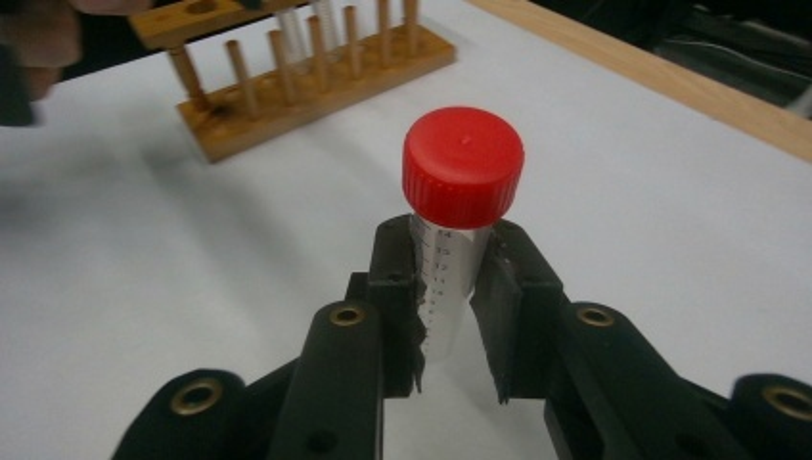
For the red cap, the width is 18 millimeters.
The camera depth at the red cap is 65 millimeters.
